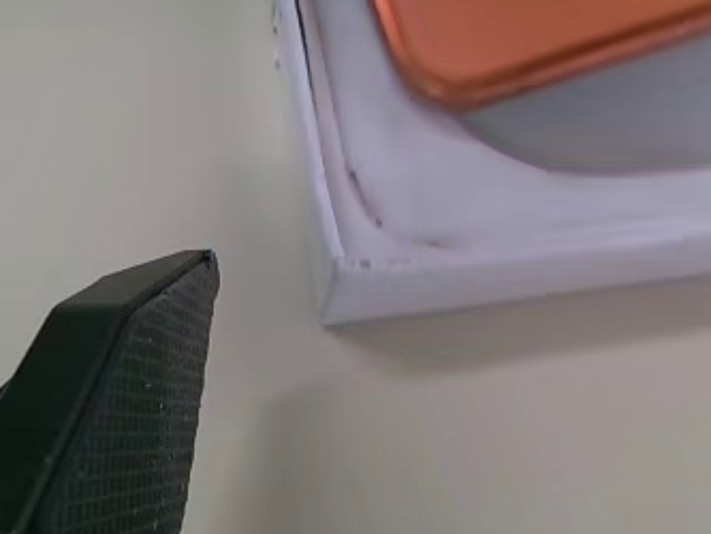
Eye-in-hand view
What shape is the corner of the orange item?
Rounded
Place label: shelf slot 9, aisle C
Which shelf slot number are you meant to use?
The label says shelf slot 9.
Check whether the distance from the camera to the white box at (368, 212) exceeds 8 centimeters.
yes
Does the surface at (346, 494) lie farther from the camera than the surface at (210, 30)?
no
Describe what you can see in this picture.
A shallow white box or tray holding a shiny orange item and a grey item sits on a pale surface, with a dark, ridged gripper finger at the lower left.
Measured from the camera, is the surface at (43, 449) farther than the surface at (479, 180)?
no
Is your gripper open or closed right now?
I can't tell for sure, because only one finger is in view.
